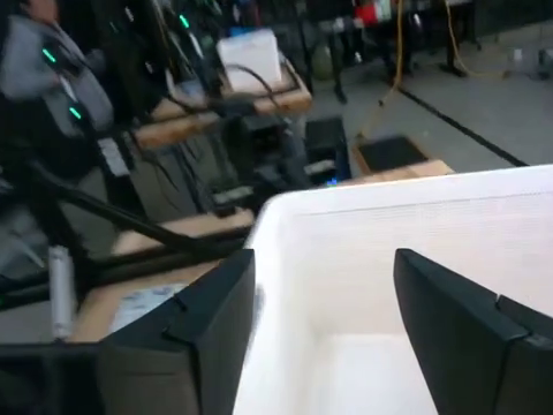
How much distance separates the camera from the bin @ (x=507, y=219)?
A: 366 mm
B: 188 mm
A
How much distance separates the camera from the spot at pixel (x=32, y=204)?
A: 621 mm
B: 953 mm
A
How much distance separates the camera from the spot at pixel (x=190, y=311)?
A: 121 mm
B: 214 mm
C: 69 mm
C
